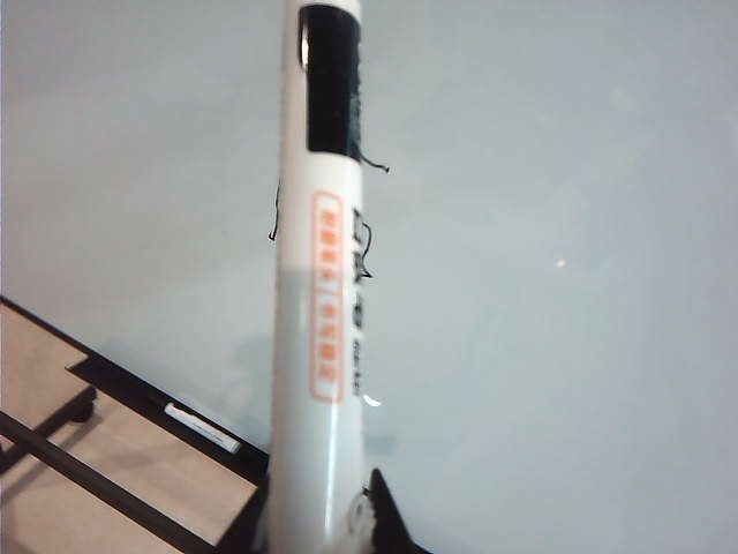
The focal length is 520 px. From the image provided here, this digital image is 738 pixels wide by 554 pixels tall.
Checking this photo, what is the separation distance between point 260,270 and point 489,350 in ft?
0.740

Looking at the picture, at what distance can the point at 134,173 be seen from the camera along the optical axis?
0.506m

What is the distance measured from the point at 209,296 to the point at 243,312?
4.4cm

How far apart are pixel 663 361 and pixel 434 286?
173 millimetres

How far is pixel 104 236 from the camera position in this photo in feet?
1.886

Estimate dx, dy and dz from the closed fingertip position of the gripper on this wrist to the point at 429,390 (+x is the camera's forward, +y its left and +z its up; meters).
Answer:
(0.390, -0.059, -0.070)

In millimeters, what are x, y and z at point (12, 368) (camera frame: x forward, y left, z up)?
(1437, 994, -255)

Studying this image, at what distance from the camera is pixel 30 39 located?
0.473 metres

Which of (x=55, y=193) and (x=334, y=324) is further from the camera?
(x=55, y=193)

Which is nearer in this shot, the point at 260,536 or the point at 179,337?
the point at 260,536

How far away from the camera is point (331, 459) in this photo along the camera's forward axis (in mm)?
83

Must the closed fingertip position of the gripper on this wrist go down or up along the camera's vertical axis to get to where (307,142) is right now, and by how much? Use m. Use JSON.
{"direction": "up", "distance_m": 0.060}

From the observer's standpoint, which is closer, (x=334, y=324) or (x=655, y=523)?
(x=334, y=324)

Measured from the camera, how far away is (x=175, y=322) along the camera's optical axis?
23.69 inches

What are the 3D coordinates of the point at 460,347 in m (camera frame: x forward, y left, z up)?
(0.446, -0.072, -0.062)

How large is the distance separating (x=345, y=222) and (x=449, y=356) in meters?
0.379

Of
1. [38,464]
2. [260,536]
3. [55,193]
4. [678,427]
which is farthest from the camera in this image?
[38,464]

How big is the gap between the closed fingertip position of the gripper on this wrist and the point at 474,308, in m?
0.336

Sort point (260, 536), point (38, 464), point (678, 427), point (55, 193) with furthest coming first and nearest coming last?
point (38, 464)
point (55, 193)
point (678, 427)
point (260, 536)

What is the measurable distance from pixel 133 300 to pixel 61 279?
4.62 inches

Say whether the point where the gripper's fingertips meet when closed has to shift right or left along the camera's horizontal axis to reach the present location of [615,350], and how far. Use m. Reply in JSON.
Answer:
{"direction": "right", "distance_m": 0.185}

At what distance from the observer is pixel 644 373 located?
1.267ft

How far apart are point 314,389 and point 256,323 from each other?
0.474m

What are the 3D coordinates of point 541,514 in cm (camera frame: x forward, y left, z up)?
(50.3, -15.8, -22.8)

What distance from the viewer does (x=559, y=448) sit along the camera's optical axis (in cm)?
45.5

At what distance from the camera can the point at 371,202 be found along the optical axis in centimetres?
41.1

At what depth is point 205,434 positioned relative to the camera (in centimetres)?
66.4
